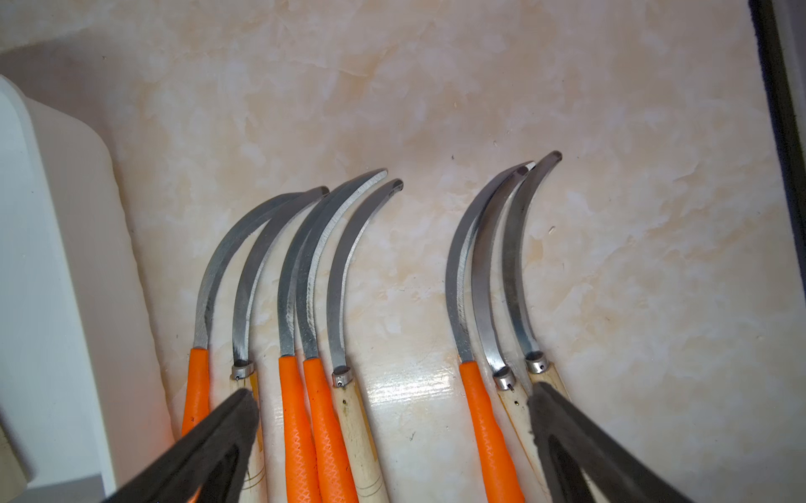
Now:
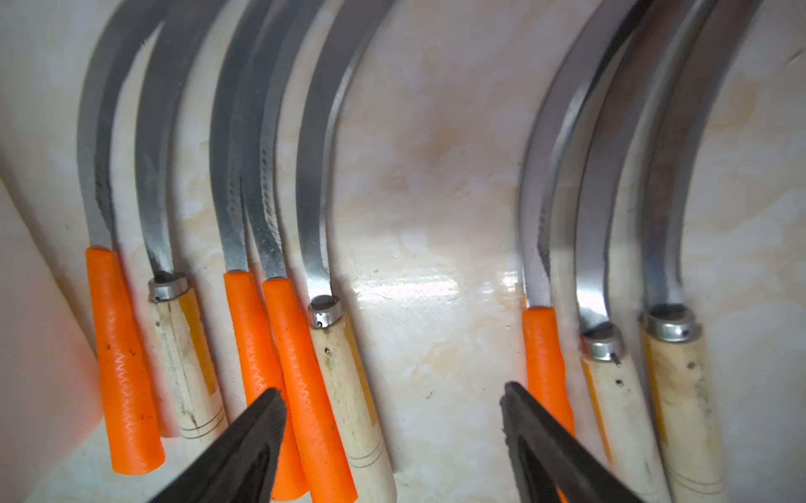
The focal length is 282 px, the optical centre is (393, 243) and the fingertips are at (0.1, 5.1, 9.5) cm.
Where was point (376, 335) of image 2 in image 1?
[374, 393]
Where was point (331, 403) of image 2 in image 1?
[346, 444]
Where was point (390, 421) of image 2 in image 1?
[387, 464]
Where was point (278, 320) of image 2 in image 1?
[312, 385]
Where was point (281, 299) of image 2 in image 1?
[314, 371]
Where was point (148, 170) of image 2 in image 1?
[243, 297]
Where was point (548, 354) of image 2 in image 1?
[478, 392]
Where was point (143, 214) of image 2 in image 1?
[235, 323]
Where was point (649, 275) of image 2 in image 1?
[519, 336]
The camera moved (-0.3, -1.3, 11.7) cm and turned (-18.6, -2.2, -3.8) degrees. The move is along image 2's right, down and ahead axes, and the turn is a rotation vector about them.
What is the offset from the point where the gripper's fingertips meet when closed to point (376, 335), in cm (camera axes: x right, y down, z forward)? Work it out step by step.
Same point in image 1: (374, 393)
Lens distortion: small, but non-square pixels can throw off triangulation
Depth by eye ≈ 16.1 cm
Right of the camera ≈ -1.0 cm
Down from the camera ≈ 4.9 cm
Offset = (right, down, depth) - fingertips = (-1.0, 4.9, 16.1) - (0.1, 5.1, 9.5) = (-1.1, -0.2, 6.6) cm
Between the fingers? no
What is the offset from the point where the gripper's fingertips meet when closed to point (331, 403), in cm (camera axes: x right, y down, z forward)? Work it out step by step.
Same point in image 1: (346, 444)
Lens distortion: small, but non-square pixels can throw off triangulation
Depth by eye ≈ 15.5 cm
Right of the camera ≈ -3.4 cm
Down from the camera ≈ 8.2 cm
Offset = (right, down, depth) - fingertips = (-3.4, 8.2, 15.5) - (0.1, 5.1, 9.5) = (-3.5, 3.1, 6.0) cm
Between the fingers? no
